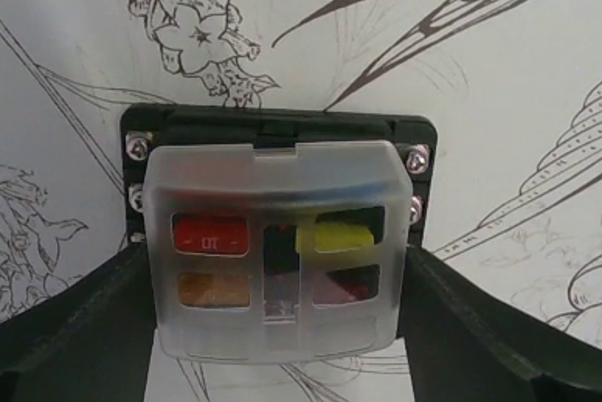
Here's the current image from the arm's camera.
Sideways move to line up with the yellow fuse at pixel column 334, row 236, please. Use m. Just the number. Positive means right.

0.017

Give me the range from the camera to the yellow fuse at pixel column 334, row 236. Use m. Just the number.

0.136

